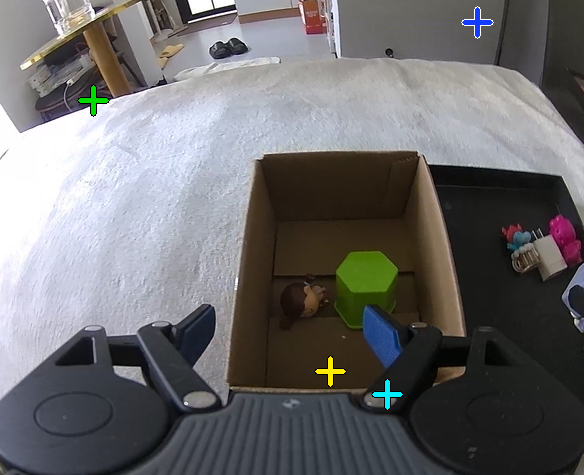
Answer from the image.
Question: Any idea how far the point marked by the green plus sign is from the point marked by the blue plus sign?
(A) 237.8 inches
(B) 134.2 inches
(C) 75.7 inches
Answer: (C) 75.7 inches

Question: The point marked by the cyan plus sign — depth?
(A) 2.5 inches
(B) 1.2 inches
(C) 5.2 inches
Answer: (A) 2.5 inches

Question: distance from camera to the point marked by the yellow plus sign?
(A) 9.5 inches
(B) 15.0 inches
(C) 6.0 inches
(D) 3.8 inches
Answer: (A) 9.5 inches

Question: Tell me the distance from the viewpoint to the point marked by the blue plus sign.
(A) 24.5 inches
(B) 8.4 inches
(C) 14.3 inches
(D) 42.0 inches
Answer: (D) 42.0 inches

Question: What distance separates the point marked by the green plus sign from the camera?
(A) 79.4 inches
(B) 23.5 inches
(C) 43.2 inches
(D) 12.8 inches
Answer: (C) 43.2 inches

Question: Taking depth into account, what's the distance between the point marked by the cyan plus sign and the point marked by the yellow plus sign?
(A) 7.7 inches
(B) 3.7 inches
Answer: (A) 7.7 inches

